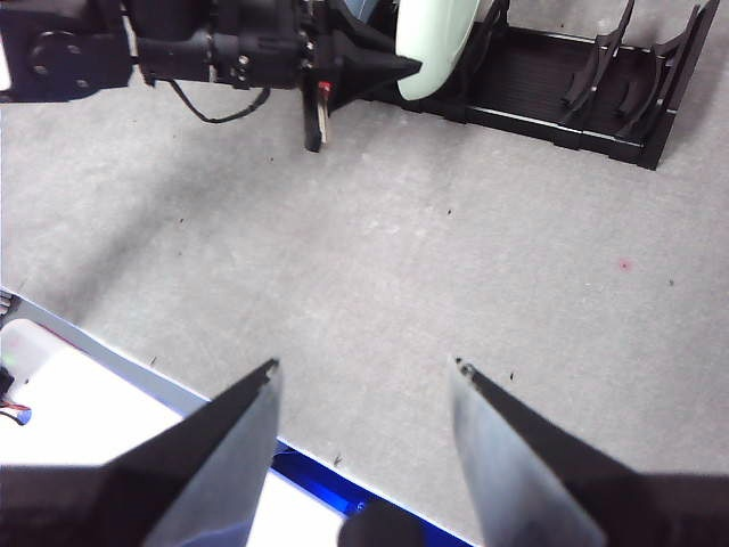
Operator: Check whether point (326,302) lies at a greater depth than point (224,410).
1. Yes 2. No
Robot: 1. Yes
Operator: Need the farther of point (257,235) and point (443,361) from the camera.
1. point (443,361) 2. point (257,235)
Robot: 2. point (257,235)
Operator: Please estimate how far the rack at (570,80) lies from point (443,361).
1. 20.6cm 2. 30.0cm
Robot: 2. 30.0cm
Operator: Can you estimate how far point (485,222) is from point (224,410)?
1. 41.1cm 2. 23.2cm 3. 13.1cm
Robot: 1. 41.1cm
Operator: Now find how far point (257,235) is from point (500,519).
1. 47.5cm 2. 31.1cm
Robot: 1. 47.5cm
